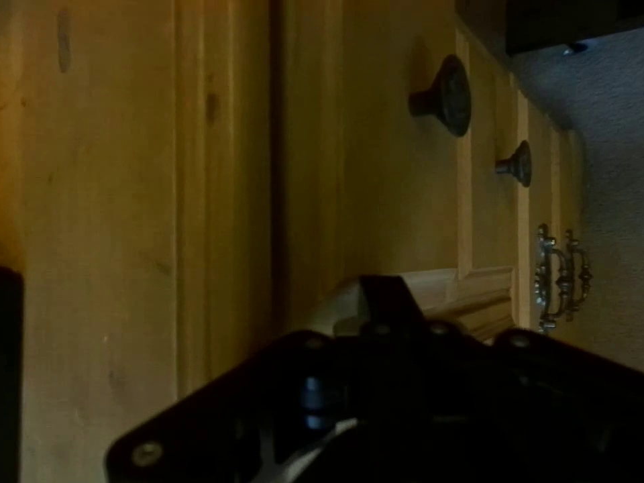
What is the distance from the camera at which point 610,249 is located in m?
0.727

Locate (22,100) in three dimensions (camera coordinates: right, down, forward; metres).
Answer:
(-0.106, -0.050, 0.169)

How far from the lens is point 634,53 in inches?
28.02

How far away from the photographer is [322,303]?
14.3 cm

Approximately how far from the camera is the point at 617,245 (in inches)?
28.43

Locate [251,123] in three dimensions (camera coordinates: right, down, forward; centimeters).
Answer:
(-1.8, -2.9, 12.2)

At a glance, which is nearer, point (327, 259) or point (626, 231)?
point (327, 259)

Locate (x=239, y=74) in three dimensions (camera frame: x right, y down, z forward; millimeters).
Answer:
(-20, -41, 121)

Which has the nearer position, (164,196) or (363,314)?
(164,196)

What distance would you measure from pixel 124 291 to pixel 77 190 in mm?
38

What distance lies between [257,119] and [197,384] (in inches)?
2.66

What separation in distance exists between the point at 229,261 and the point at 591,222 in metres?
0.742

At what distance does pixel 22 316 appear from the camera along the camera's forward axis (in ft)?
0.542

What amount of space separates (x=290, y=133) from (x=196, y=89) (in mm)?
29

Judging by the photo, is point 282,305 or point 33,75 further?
point 33,75

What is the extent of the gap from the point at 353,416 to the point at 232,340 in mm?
37

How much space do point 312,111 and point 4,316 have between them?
123 mm

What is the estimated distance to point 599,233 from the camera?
0.731 meters

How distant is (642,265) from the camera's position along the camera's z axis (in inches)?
27.85

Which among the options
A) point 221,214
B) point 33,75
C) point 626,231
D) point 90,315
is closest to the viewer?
point 221,214

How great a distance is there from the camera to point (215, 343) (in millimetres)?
118

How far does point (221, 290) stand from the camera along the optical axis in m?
0.118

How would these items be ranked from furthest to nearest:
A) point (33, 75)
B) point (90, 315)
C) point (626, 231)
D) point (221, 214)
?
point (626, 231) → point (33, 75) → point (90, 315) → point (221, 214)
